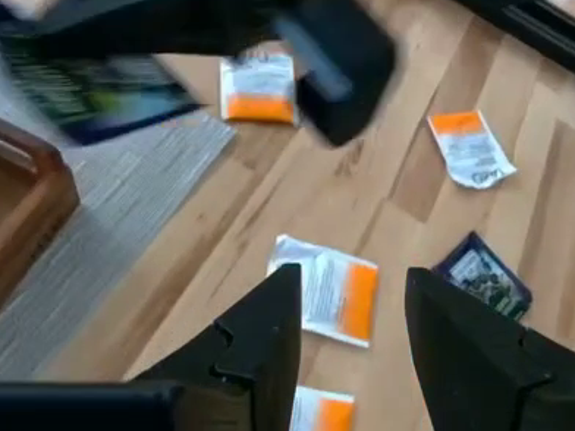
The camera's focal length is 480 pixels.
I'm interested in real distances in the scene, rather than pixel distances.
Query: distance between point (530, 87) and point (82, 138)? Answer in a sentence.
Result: In the real scene, point (530, 87) and point (82, 138) are separated by 19.6 inches, point to point.
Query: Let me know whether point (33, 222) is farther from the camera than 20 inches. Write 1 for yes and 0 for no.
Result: 0
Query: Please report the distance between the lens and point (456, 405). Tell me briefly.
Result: The distance from the camera to point (456, 405) is 3.1 inches.
